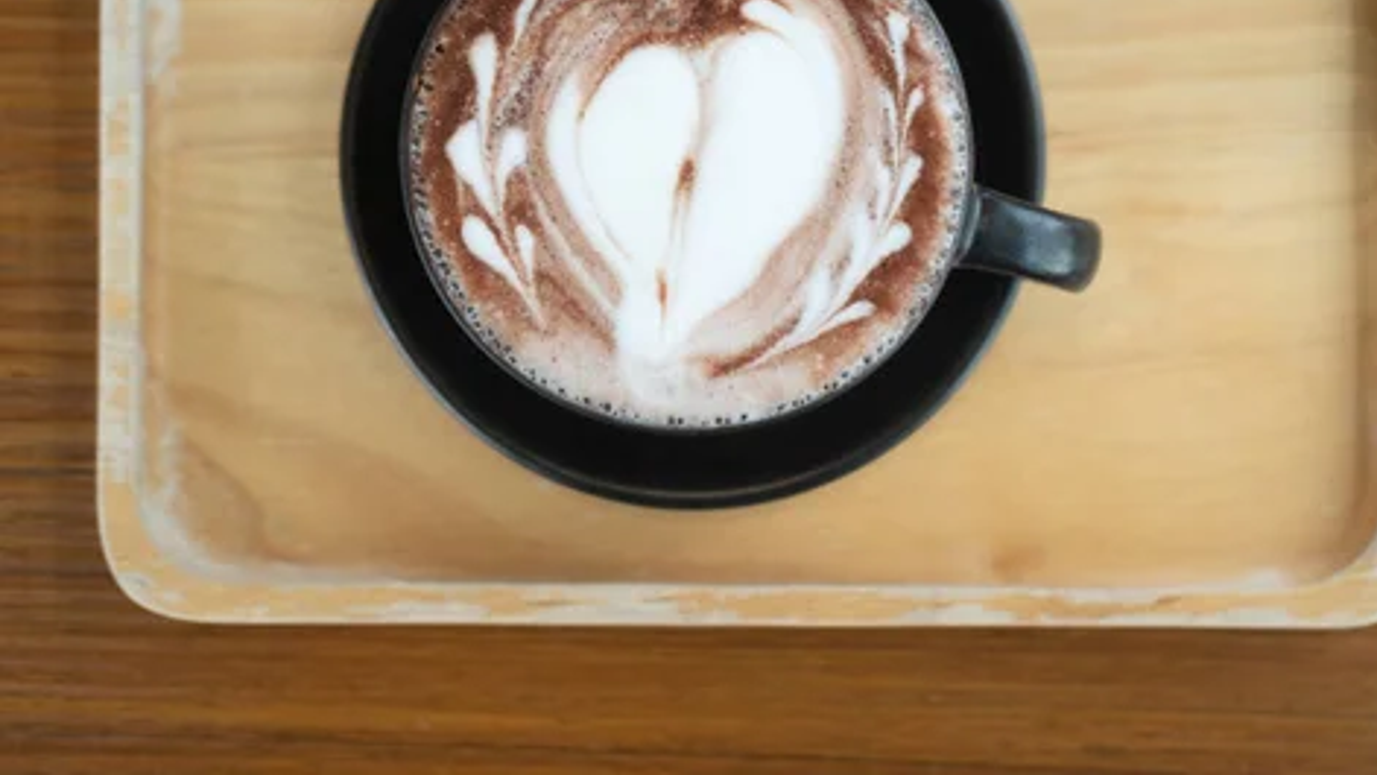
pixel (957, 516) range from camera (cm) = 56.0
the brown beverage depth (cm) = 49.8
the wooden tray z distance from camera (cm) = 56.0
